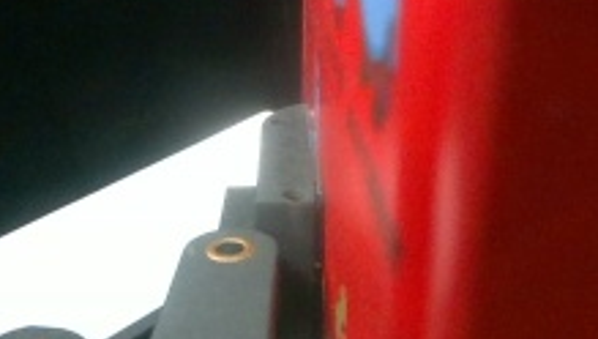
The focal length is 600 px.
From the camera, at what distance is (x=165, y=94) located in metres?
1.45

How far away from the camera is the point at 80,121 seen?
1.31 metres

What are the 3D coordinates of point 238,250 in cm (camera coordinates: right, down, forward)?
(-0.8, 1.1, 8.4)

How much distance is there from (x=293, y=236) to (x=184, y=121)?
4.776 ft

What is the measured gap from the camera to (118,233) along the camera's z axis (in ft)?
1.64

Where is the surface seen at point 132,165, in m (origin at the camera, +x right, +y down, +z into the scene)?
(-0.401, -0.012, 1.429)

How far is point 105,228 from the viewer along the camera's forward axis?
511 millimetres

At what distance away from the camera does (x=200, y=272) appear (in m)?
0.08

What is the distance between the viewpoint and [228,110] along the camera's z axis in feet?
5.27

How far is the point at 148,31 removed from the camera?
138.2cm

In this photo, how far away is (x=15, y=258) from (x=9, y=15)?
0.84 metres

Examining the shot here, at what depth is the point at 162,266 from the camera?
0.45m

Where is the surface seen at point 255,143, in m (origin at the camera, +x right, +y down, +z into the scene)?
(-0.046, -0.028, 0.626)

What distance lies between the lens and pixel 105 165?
1.38 metres
